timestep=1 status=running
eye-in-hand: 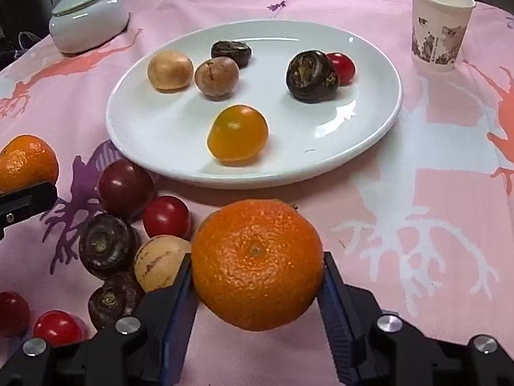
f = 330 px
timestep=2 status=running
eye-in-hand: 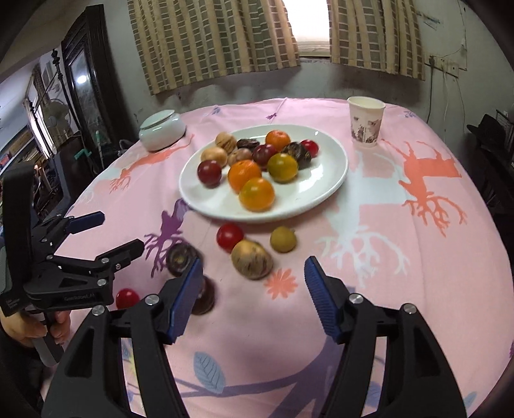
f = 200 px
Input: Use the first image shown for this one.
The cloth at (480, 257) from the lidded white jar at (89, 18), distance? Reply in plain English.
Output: I get 54.6 cm.
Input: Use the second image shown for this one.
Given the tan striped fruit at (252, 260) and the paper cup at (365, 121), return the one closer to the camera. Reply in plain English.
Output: The tan striped fruit, I think.
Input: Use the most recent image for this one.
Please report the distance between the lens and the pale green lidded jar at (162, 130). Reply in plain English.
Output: It's 44.8 cm away.
